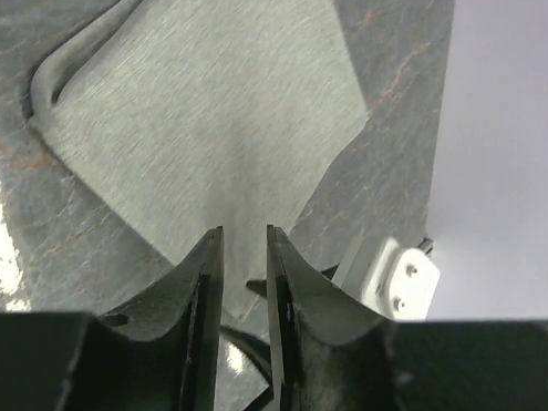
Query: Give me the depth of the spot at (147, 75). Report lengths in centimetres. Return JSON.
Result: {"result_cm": 25}
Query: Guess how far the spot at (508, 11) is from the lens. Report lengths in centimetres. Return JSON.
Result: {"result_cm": 62}
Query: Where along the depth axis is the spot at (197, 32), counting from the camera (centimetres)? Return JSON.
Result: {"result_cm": 27}
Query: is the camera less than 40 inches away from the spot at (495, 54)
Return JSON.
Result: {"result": true}
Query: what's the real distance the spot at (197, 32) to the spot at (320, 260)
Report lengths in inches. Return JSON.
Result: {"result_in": 12}
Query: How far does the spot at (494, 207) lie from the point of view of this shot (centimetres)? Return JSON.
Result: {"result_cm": 73}
